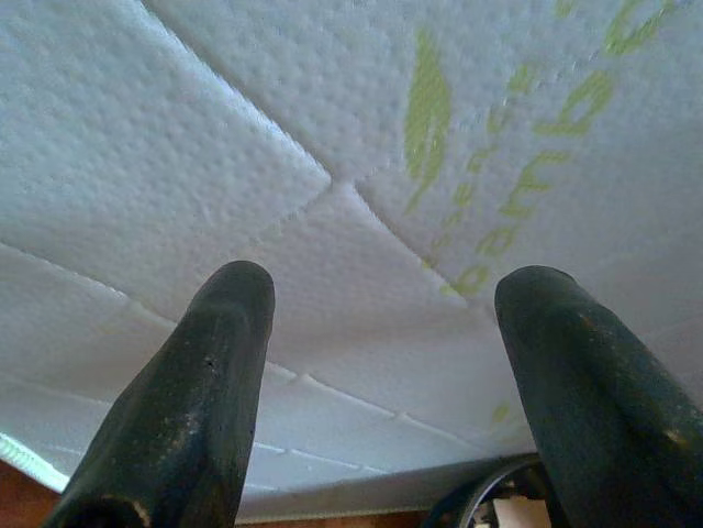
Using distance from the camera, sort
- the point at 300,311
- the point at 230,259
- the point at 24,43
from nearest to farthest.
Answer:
the point at 24,43
the point at 230,259
the point at 300,311

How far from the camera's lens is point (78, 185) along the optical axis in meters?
0.117

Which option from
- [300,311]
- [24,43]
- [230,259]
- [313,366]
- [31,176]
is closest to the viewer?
[24,43]

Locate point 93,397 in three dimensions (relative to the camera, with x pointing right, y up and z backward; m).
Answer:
(-0.135, -0.070, -0.231)

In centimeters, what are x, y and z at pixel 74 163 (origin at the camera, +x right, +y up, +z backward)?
(-7.0, 2.5, -11.2)

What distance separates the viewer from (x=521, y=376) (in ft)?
0.304

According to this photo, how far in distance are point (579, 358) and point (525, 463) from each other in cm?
48.0

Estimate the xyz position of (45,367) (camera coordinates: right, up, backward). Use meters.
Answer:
(-0.138, -0.047, -0.199)

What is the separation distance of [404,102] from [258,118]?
1.39 inches

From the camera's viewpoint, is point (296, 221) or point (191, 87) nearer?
point (191, 87)

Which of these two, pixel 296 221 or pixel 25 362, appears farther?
pixel 25 362

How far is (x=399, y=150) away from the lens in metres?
0.119

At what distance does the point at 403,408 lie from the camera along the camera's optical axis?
0.294 metres

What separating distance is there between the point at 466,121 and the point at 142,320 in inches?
5.48

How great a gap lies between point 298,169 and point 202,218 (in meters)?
0.034

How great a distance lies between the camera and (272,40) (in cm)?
9.4

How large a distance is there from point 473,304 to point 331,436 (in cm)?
18.3

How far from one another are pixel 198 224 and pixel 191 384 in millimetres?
80

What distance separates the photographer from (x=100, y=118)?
0.103 meters

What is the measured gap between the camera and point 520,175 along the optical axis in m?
0.130

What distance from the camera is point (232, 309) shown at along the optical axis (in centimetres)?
7.7

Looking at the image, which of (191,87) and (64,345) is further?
(64,345)

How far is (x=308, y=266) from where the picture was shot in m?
0.156
